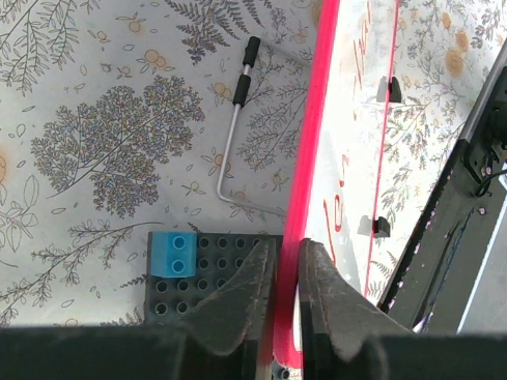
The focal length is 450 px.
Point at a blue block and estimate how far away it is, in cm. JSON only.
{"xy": [172, 243], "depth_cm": 31.4}
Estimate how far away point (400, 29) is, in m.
0.526
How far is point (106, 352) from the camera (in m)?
0.033
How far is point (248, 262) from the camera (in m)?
0.119
